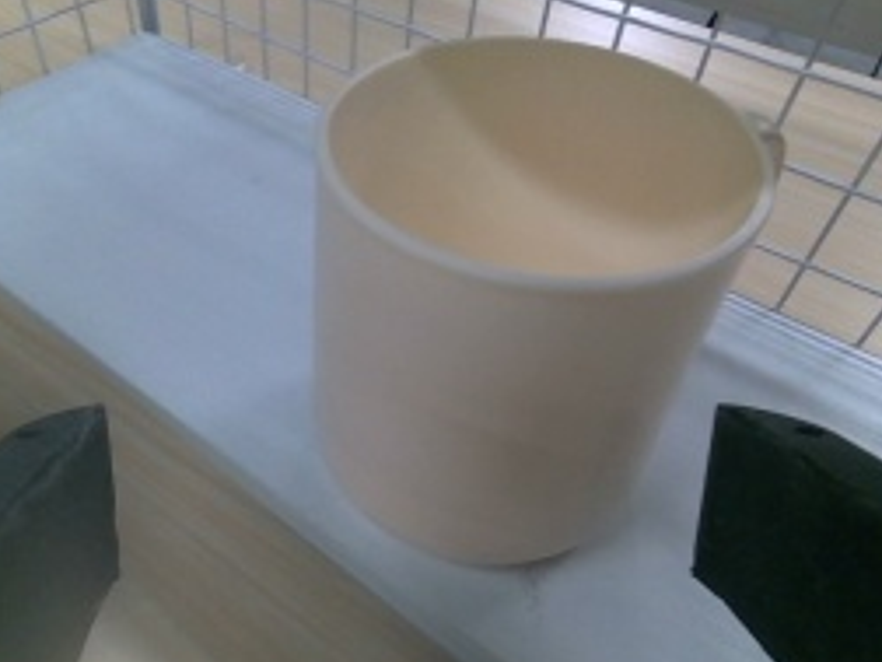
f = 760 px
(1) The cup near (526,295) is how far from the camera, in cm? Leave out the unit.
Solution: 12
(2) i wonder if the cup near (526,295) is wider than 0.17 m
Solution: No
